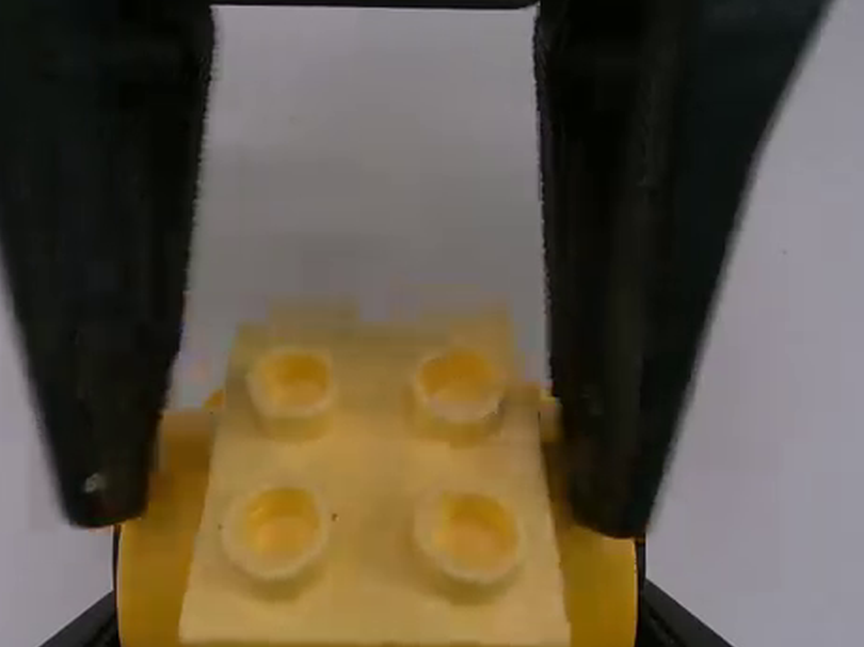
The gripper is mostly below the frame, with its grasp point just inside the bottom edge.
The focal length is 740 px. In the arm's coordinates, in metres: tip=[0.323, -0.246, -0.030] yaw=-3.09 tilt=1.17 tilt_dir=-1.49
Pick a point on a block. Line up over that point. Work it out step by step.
Block: at (379, 553)
Spot straight below the gripper: (379, 625)
Error right in the picture ~ 0.003 m
Error up in the picture ~ -0.006 m (measured parallel to the ground, though from here the point appears above the landing spot)
Picture right, in the arm's axes = (cos(yaw), sin(yaw)) = (cos(-3.09), sin(-3.09)) = (-0.999, -0.052)
Picture up, in the arm's axes = (-sin(yaw), cos(yaw)) = (0.052, -0.999)
Move = error right * picture right + error up * picture up = 0.003 * (-0.999, -0.052) + (-0.006) * (0.052, -0.999) = (-0.003, 0.006) m
Goal = tip + move = (0.323, -0.246) + (-0.003, 0.006) = (0.320, -0.240) m
Distance to move = sqrt((-0.003)**2 + 0.006**2) = 0.007 m
Already lined up (within 0.02 m)? 0.007 < 0.02, so yes
